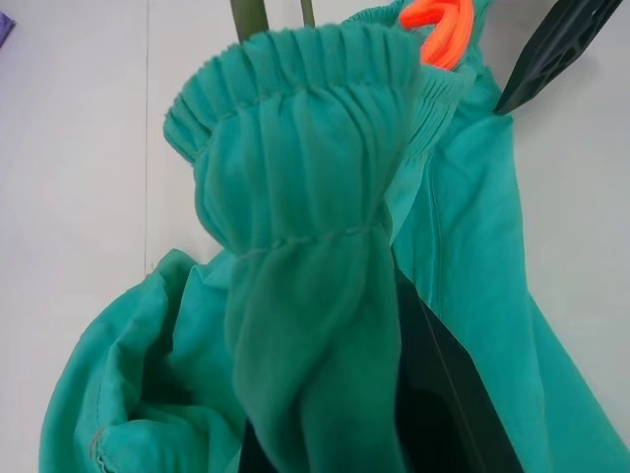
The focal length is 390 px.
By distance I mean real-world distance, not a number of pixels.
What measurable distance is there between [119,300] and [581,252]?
0.729ft

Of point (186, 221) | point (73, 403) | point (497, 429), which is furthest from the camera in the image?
point (186, 221)

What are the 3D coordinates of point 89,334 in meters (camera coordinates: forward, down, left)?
(0.176, 0.044, 0.103)

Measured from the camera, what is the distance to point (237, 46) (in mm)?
62

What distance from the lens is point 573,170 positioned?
7.59 inches

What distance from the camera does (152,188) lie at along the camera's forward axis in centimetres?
28.4

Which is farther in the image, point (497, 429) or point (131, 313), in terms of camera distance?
point (131, 313)

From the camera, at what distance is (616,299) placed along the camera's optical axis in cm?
17.2

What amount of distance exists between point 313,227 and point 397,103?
0.083ft

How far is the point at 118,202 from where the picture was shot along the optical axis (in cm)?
28.9

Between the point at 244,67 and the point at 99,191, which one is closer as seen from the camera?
the point at 244,67

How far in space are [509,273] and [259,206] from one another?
5.66 inches

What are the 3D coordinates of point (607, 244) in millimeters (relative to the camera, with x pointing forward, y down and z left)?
(180, 3, -138)

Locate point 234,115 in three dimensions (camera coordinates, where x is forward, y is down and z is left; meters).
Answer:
(0.063, -0.020, 0.013)

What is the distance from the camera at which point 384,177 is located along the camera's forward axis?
0.209 feet

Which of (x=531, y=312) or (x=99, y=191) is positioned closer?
(x=531, y=312)

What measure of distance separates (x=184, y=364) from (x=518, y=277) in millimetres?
154

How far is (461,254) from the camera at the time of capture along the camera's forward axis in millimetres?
176

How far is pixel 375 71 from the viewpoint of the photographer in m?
0.063

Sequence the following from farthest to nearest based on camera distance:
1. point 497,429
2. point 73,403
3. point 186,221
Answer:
point 186,221
point 73,403
point 497,429

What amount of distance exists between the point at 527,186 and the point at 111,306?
0.702 feet

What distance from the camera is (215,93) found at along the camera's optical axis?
6.3cm

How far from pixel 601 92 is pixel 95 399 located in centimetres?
27.7
